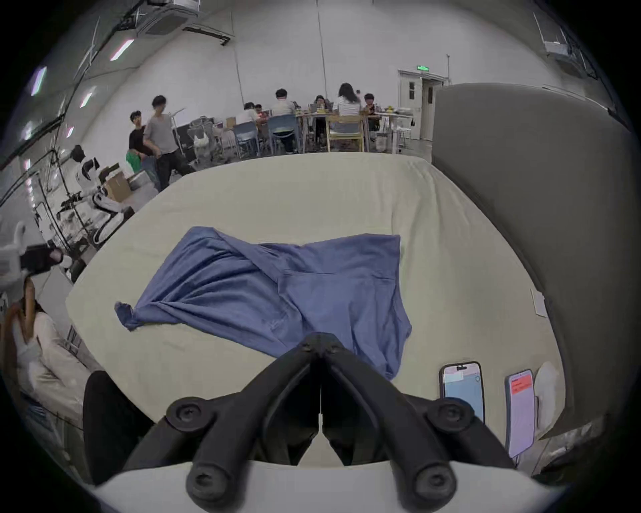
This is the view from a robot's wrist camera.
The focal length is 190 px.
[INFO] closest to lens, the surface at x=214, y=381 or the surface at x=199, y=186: The surface at x=214, y=381.
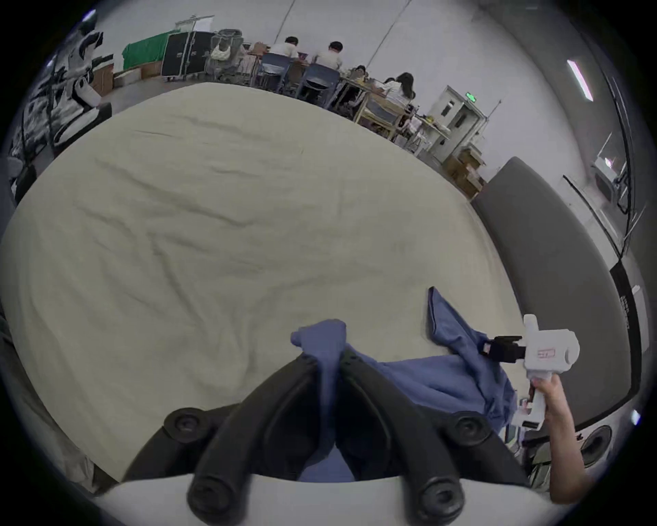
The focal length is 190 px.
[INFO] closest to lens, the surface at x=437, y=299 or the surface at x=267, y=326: The surface at x=267, y=326.
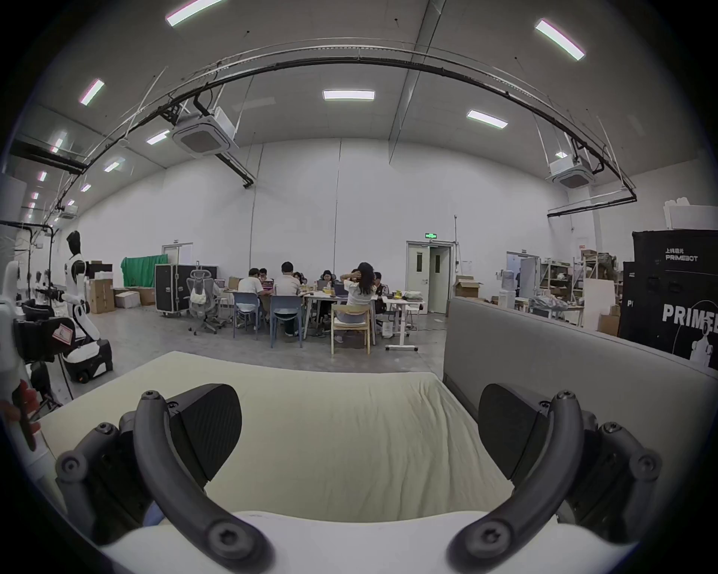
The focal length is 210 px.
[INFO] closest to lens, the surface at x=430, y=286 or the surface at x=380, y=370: The surface at x=380, y=370.
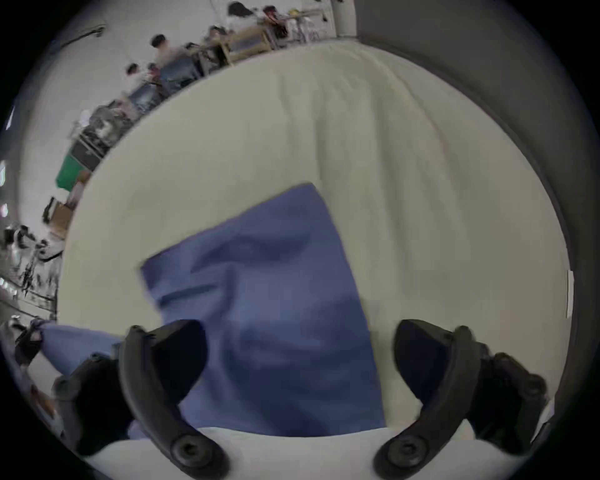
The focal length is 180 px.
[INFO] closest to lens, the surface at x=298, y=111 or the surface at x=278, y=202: The surface at x=278, y=202.
